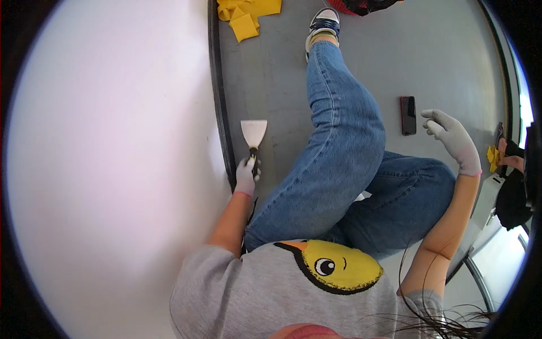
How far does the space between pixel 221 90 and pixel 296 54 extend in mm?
292

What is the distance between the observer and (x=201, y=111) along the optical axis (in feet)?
1.46

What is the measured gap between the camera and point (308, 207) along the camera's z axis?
0.952ft

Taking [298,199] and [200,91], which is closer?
[298,199]

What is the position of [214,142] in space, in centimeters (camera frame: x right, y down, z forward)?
(-18.9, -8.2, 53.0)

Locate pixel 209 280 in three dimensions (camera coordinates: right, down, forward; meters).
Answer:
(-0.087, 0.153, 0.187)

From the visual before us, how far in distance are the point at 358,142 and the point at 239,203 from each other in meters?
0.37

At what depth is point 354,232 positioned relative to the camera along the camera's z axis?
0.36m

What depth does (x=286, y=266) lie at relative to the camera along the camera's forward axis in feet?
0.72

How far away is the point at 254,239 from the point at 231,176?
30.5 cm

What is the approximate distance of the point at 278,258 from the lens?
9.20 inches

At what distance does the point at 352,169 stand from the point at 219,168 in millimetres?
438

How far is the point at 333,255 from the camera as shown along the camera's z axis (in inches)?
9.76

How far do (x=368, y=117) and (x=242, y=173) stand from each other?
0.44 metres

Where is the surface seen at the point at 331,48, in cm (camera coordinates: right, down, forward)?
(14.2, -28.9, 33.2)

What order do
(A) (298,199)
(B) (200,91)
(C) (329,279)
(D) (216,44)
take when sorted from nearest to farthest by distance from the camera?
(C) (329,279), (A) (298,199), (B) (200,91), (D) (216,44)

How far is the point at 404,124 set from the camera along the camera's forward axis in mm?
523

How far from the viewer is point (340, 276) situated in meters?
0.20

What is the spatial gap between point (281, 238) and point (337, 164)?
0.642 ft

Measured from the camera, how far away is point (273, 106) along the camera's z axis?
580mm

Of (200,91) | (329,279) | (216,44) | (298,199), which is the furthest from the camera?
(216,44)

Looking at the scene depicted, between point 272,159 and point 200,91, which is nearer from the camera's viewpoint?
point 200,91
